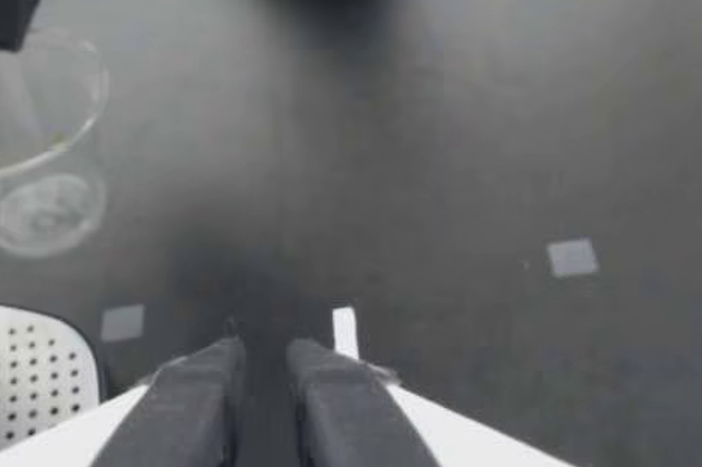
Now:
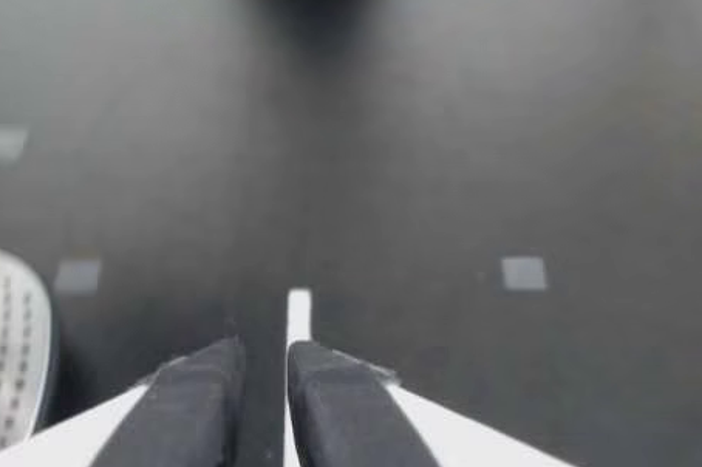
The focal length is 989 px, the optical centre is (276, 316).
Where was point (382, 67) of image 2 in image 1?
[406, 61]
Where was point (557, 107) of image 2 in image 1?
[592, 76]
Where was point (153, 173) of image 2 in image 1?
[187, 207]
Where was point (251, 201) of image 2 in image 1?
[286, 222]
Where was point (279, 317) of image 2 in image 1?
[325, 332]
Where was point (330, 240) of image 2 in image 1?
[369, 252]
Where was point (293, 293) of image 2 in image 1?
[337, 307]
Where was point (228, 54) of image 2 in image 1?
[249, 73]
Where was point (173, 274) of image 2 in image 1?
[216, 308]
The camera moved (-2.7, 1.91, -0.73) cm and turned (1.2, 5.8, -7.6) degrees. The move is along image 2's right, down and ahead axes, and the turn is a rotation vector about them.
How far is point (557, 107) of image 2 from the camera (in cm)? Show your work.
In image 1: (592, 76)
Lens distortion: small
Without the rotation = (592, 76) rotated by (-1.2, -5.8, 7.6) degrees = (510, 140)
Parallax in x = 510 - 557 = -47 px
Pixels from centre = 510 - 276 = 234 px
Depth = (focal length * move right - pixels from centre * move ahead) / parallax = (989 * (-2.7) - 234 * (-0.73)) / (-47) = (-2670.3 - (-170.82)) / (-47) = -2499.48 / (-47) = 53.2 cm
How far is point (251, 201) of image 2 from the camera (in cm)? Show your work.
In image 1: (286, 222)
Lens distortion: small
Without the rotation = (286, 222) rotated by (-1.2, -5.8, 7.6) degrees = (197, 238)
Parallax in x = 197 - 251 = -54 px
Pixels from centre = 197 - 276 = -79 px
Depth = (focal length * move right - pixels from centre * move ahead) / parallax = (989 * (-2.7) - (-79) * (-0.73)) / (-54) = (-2670.3 - 57.67) / (-54) = -2727.97 / (-54) = 50.5 cm
